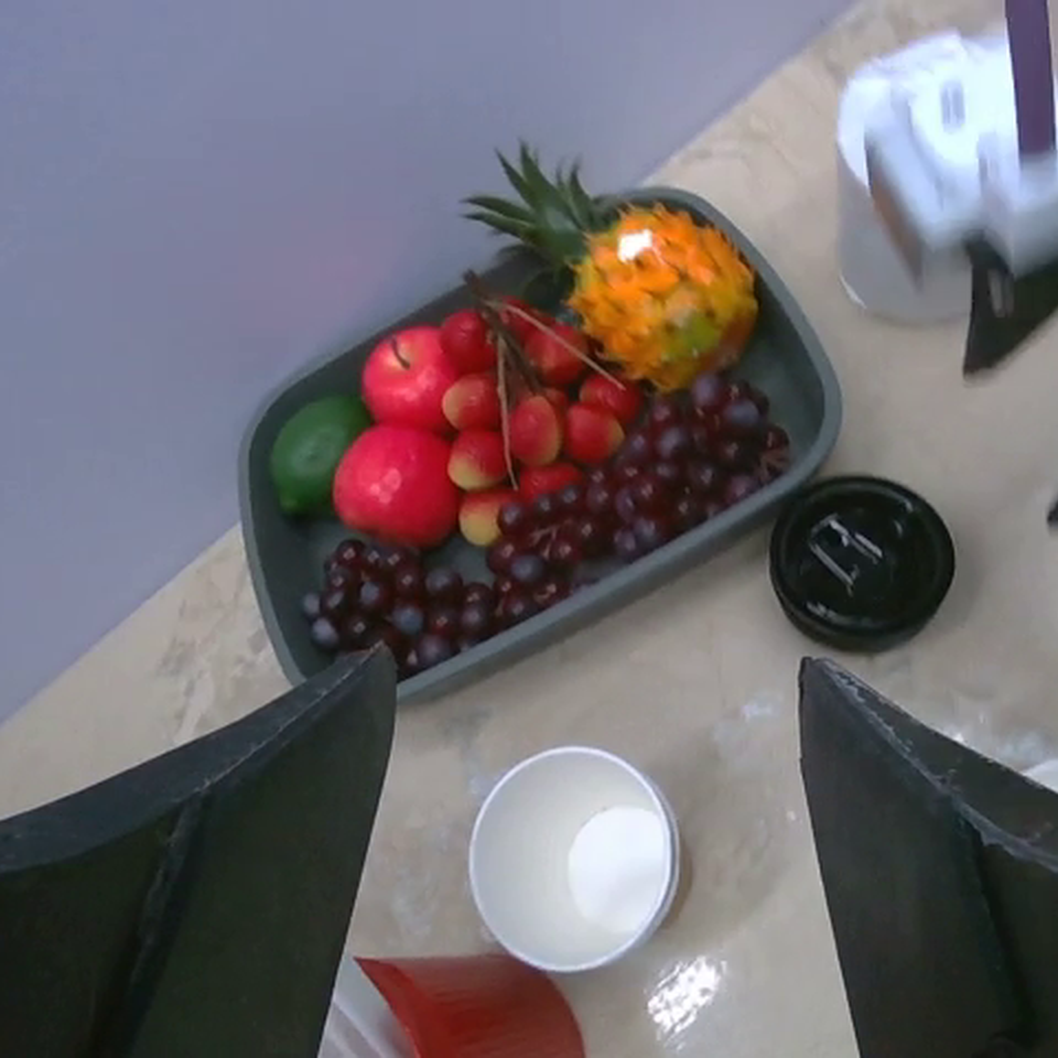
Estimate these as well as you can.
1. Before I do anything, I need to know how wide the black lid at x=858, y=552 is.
8.9 centimetres
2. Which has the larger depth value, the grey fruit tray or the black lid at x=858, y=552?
the grey fruit tray
